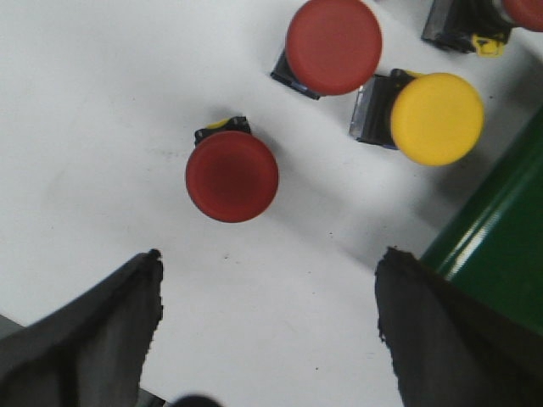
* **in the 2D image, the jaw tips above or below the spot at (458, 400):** Above
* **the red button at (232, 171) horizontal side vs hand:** Left
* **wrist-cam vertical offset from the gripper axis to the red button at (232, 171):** Up by 0.018 m
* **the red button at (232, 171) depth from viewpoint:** 0.170 m
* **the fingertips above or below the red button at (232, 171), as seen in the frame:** Below
